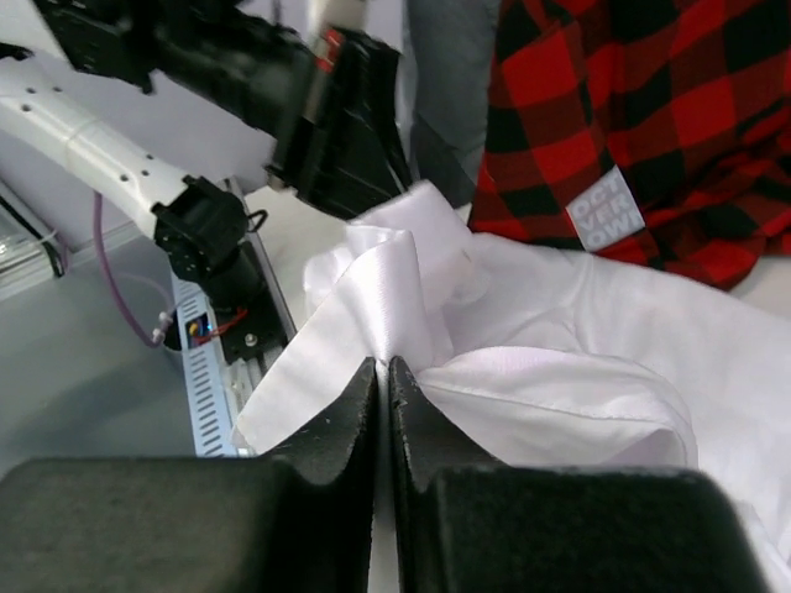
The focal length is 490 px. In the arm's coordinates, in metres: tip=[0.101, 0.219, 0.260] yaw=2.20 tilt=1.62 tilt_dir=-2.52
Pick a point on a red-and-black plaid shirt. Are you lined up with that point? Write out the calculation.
Red-and-black plaid shirt: at (669, 92)
Spot straight below the gripper: (383, 366)
Gap right in the image ~ 0.197 m
Gap up in the image ~ 0.274 m
Image right, in the arm's axes = (cos(yaw), sin(yaw)) = (cos(2.20), sin(2.20)) = (-0.589, 0.808)
Image up, in the arm's axes = (-sin(yaw), cos(yaw)) = (-0.808, -0.589)
Move = gap right * image right + gap up * image up = 0.197 * (-0.589, 0.808) + 0.274 * (-0.808, -0.589) = (-0.337, -0.002) m
New position = tip + move = (0.101, 0.219) + (-0.337, -0.002) = (-0.236, 0.217) m
Length of the move = sqrt((-0.337)**2 + (-0.002)**2) = 0.337 m
Lined up (within 0.02 m)? 0.337 >= 0.02, so no
